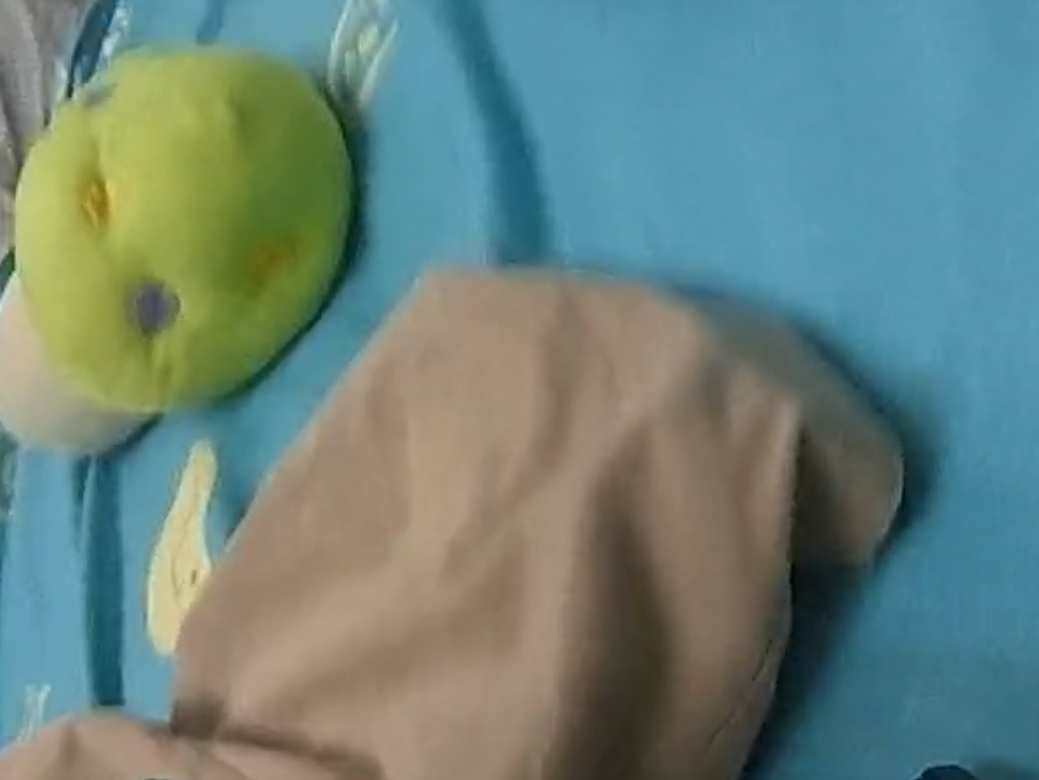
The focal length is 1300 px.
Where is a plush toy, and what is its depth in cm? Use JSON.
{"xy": [186, 197], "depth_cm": 38.3}
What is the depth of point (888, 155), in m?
0.21
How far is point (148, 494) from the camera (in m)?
0.46
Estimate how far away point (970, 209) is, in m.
0.19
